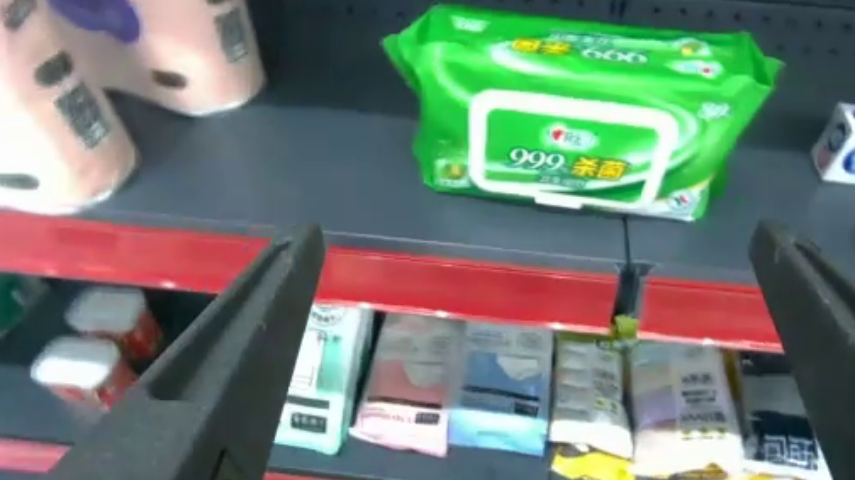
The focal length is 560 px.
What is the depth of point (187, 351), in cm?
8.5
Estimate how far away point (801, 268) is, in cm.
10.5
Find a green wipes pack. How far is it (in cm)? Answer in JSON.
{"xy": [587, 114], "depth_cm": 30.3}
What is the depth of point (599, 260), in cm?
33.8
